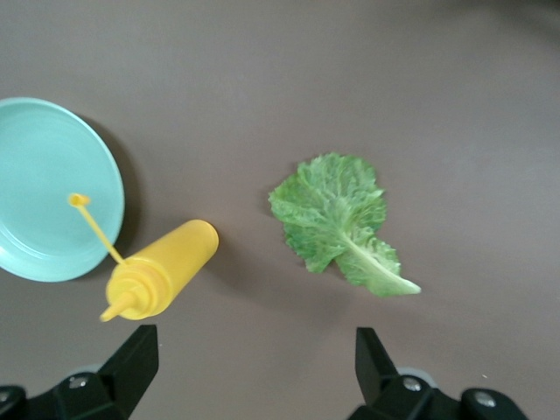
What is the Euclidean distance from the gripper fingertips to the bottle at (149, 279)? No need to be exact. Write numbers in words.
Eleven centimetres.
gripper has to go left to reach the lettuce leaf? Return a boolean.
False
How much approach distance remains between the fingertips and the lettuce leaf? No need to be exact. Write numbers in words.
Nineteen centimetres.
